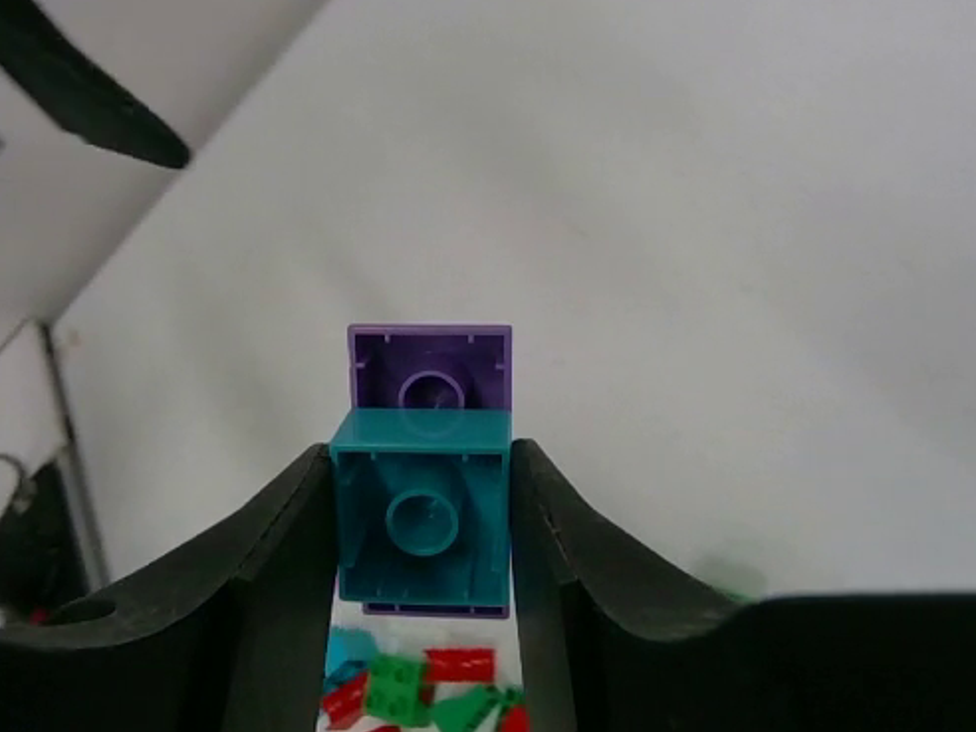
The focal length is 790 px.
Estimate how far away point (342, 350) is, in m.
0.535
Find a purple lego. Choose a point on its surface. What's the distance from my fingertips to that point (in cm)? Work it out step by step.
Where the fingertips would meet: at (426, 458), depth ≈ 14.9 cm
Purple lego: at (403, 366), depth ≈ 15.5 cm
Forward = object depth - fingertip depth = 15.5 - 14.9 = 0.6 cm
Right of the fingertips ≈ -0.5 cm
Down from the fingertips ≈ -1.7 cm
Total distance = √(forward² + right² + down²) = √(0.6² + (-0.5)² + (-1.7)²) = 1.9 cm
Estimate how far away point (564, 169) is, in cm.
48.0
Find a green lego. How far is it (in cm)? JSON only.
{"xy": [457, 717], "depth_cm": 38.0}
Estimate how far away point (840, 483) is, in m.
0.333
